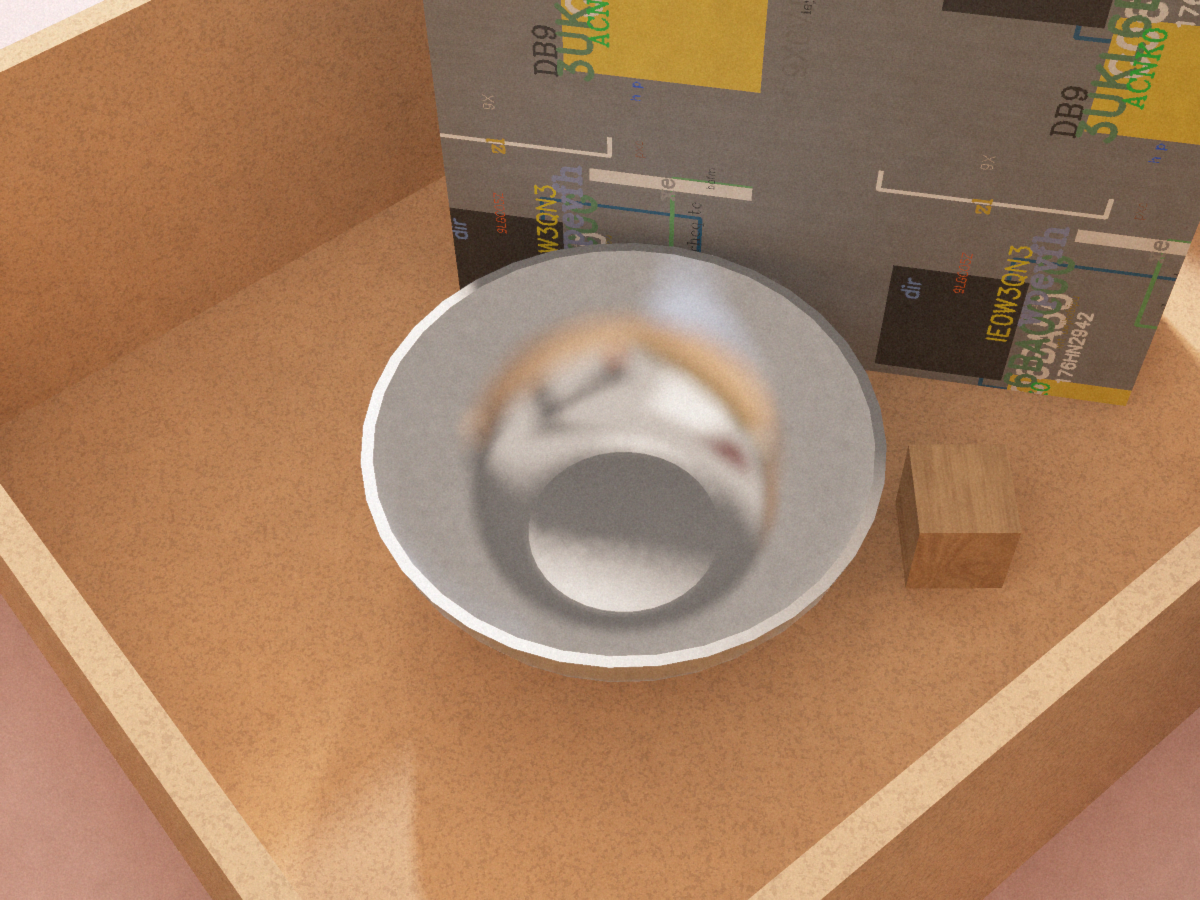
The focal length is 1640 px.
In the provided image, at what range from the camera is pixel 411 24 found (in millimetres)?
504

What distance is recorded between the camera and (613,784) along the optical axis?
0.428 meters

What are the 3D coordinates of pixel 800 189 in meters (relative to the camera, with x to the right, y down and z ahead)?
(0.055, -0.072, 0.450)

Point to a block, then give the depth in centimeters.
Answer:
(957, 516), 44.1 centimeters

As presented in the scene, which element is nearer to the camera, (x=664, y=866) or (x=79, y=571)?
(x=664, y=866)

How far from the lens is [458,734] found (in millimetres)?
437

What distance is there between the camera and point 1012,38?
39.7 cm

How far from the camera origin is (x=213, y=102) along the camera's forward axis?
47.2cm

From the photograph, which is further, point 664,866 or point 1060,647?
point 664,866

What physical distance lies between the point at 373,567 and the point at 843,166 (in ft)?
0.566

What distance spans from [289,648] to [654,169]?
16.7 centimetres

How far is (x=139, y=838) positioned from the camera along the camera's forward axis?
0.424 metres

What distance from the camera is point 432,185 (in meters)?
0.557

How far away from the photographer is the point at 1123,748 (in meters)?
0.401

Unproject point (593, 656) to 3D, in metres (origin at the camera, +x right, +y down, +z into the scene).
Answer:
(-0.002, 0.050, 0.394)

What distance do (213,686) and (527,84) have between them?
0.184 metres

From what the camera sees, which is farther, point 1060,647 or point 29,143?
point 29,143

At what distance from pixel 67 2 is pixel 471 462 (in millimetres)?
282
